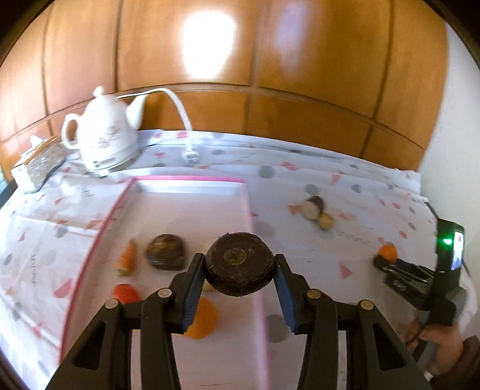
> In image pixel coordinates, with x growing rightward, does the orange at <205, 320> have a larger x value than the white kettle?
yes
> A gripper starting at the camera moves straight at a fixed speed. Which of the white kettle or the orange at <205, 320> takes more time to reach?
the white kettle
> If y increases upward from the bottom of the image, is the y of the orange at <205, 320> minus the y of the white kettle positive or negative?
negative
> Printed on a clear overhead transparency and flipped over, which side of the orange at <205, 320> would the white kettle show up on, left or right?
right
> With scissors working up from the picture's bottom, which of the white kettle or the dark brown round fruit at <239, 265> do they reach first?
the dark brown round fruit
